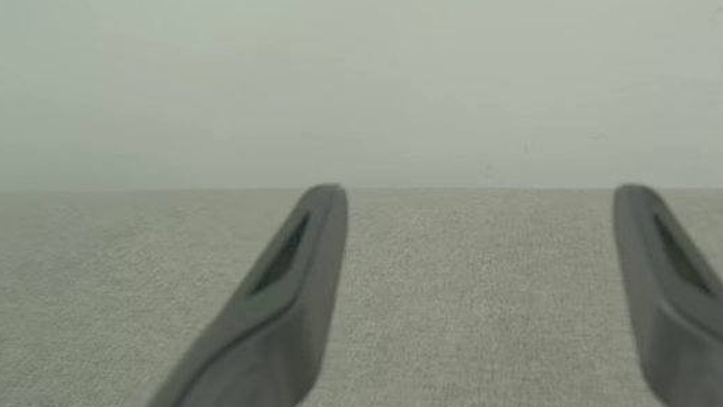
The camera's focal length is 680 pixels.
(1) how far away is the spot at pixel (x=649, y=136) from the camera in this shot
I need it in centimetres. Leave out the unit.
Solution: 60.9
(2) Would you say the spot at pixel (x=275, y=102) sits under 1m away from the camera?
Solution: yes
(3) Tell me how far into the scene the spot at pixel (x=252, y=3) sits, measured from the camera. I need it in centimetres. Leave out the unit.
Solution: 68.2
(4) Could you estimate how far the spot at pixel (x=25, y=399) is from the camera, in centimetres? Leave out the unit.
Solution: 35.9
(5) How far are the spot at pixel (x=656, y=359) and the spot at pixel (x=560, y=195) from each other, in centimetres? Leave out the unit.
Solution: 42.0
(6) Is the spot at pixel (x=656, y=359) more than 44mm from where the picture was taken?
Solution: yes
